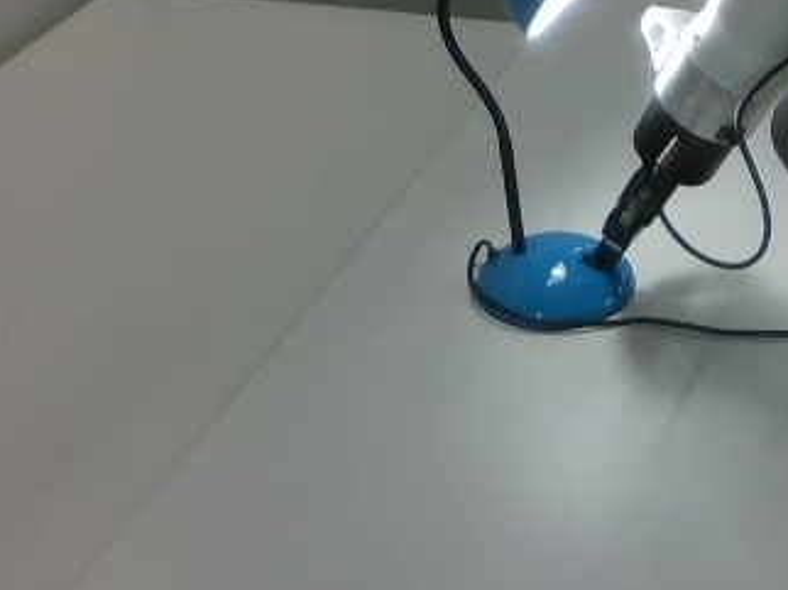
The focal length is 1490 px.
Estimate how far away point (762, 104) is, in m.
1.11
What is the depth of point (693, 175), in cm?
116.4
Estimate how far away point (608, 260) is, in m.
1.27
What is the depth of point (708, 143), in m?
1.15
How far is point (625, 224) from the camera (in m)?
1.18
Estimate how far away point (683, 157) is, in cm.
115.0
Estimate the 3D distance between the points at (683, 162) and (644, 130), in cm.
4.0
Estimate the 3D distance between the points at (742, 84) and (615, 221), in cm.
15.6
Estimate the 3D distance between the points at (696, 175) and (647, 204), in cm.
4.6
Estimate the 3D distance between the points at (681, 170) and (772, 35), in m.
0.14
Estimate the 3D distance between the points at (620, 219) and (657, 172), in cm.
4.7
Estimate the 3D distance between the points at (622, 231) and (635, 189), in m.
0.03
